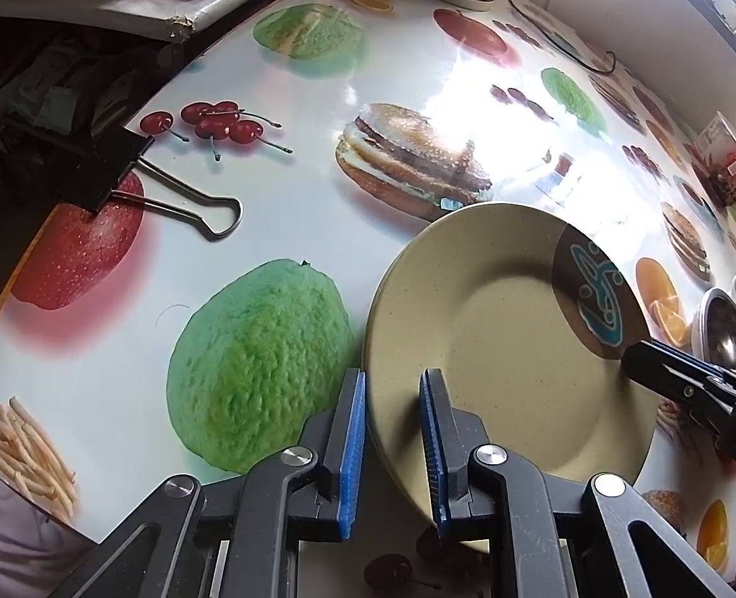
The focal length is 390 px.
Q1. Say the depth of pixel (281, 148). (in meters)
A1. Close to 0.185 meters.

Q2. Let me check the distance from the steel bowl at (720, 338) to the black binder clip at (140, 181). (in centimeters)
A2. They're about 41.9 centimeters apart.

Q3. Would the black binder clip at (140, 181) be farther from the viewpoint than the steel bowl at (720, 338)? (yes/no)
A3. no

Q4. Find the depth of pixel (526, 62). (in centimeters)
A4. Maybe 31.5 centimeters.

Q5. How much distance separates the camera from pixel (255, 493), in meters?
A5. It's about 0.067 meters away.

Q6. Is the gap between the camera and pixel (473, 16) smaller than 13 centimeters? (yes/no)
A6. no

